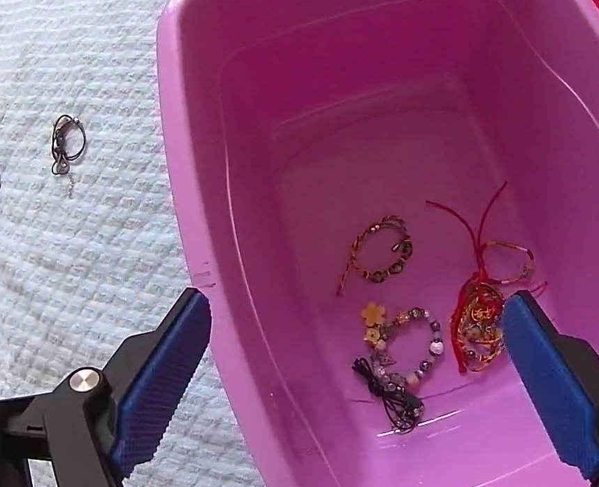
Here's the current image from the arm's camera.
Distance of pixel (271, 389) from the lens in cm? -> 19.7 cm.
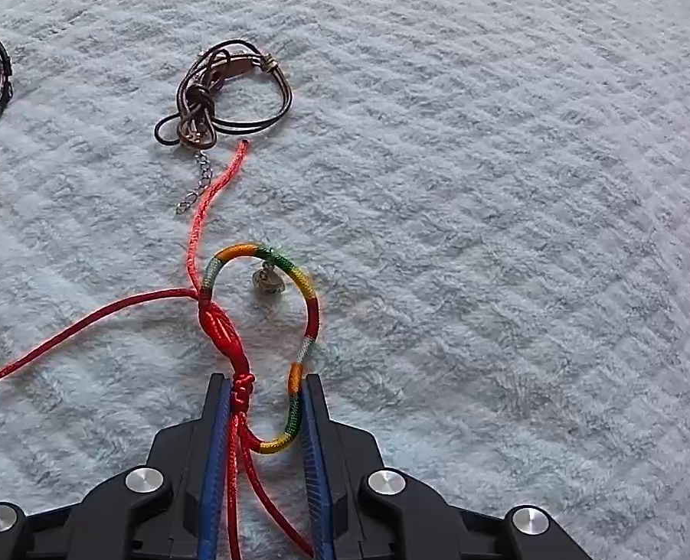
Distance of pixel (15, 200) from the lens in cm? -> 14.4 cm.
